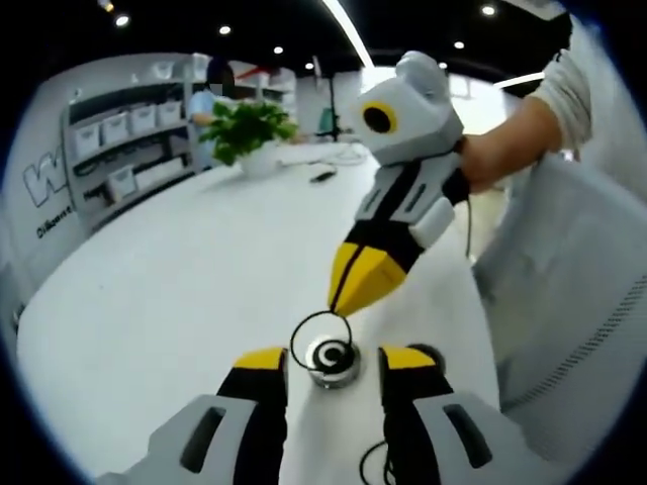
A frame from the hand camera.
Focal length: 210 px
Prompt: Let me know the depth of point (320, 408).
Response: 124 mm

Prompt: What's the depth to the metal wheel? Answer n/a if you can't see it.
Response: 141 mm

